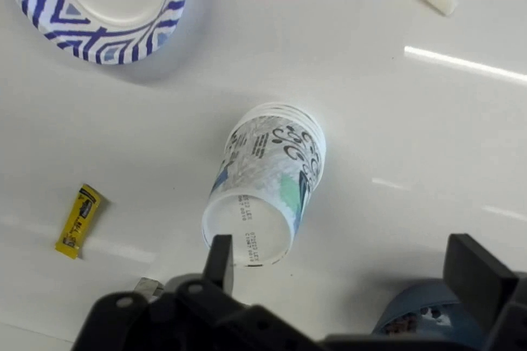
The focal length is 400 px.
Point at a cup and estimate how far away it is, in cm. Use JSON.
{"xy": [272, 164], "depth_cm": 27.1}
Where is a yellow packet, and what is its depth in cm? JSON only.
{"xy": [87, 202], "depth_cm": 44.0}
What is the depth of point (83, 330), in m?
0.096
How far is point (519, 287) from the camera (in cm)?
11.7
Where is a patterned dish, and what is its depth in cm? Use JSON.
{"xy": [102, 42], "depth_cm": 33.1}
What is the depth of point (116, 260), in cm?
48.6
